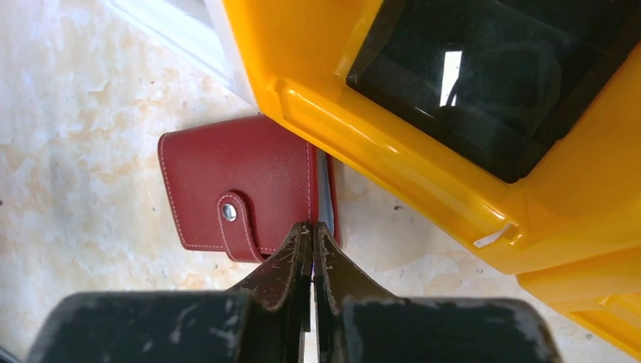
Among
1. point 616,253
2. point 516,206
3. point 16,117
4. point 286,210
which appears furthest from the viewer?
point 16,117

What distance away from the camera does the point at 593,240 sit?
7.3 centimetres

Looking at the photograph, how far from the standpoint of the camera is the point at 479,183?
111 mm

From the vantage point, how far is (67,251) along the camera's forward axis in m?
0.291

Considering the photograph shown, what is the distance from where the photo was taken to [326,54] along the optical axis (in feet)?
0.448

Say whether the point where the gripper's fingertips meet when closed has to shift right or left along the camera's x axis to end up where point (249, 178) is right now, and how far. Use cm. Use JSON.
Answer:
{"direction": "left", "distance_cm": 3.3}

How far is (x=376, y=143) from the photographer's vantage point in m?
0.112

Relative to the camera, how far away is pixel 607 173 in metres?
0.079

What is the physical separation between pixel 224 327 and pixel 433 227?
138mm

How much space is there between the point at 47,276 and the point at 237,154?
0.287 meters

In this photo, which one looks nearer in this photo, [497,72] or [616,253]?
[616,253]

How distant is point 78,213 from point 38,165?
6.2 centimetres

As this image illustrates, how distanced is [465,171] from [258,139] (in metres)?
0.096

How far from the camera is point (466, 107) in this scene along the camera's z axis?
132 mm

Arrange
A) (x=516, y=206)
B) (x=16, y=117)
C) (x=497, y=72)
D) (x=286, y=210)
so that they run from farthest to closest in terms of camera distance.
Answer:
(x=16, y=117), (x=286, y=210), (x=497, y=72), (x=516, y=206)

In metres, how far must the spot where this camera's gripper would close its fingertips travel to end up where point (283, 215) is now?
0.019

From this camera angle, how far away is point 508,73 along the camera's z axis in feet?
0.408

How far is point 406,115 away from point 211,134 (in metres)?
0.102

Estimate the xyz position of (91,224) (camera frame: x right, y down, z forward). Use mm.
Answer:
(-191, 34, 269)

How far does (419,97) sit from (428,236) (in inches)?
2.55

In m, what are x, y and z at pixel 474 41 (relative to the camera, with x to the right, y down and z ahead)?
(0.060, -0.056, 0.127)

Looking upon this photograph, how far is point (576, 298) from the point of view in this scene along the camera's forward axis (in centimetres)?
9.4

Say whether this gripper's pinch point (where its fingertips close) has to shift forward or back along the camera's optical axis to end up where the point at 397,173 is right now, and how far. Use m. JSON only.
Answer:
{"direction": "back", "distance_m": 0.033}

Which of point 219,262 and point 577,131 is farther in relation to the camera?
point 219,262

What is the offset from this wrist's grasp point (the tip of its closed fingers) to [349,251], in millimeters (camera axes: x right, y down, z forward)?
(19, 16, 26)

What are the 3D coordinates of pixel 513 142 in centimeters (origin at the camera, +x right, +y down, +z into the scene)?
(7.6, -1.6, 12.8)
